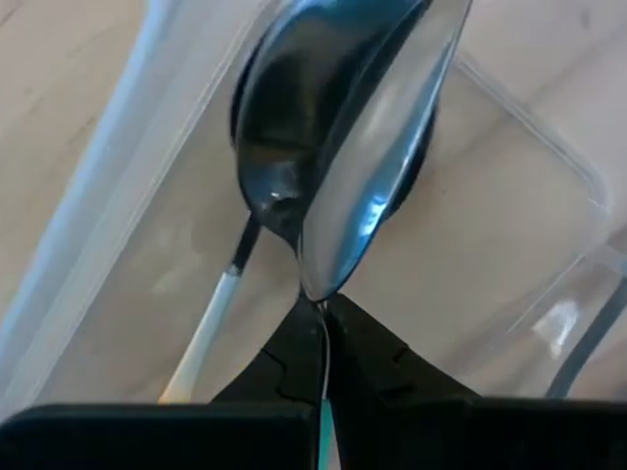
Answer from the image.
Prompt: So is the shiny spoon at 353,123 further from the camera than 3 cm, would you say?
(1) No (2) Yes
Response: (2)

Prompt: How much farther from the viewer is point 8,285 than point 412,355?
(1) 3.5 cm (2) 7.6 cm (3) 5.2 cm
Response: (1)

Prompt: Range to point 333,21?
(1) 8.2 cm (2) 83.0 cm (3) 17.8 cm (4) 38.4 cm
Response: (1)

